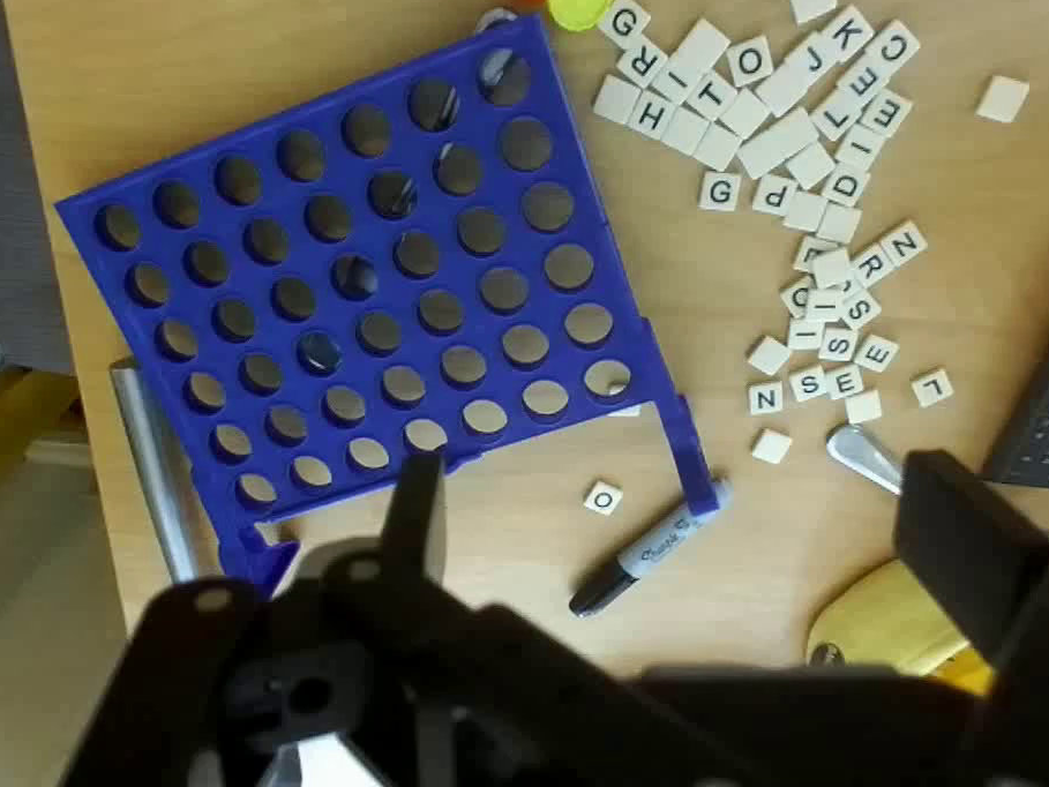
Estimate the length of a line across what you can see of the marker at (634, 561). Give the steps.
Real size ≈ 13.7 cm
Endpoints: (571, 612), (731, 486)
Size in pixels = √((731 - 571)² + (612 - 486)²) = 204 px
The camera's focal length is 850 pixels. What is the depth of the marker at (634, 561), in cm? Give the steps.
Distance = focal length · real size / size in pixels = 850 · 13.7 / 204 = 57.1 cm
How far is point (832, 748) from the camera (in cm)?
8.5
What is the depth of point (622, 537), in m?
0.556
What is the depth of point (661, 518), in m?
0.544
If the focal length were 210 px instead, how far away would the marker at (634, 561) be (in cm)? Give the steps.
Distance = focal length · real size / size in pixels = 210 · 13.7 / 204 = 14.1 cm
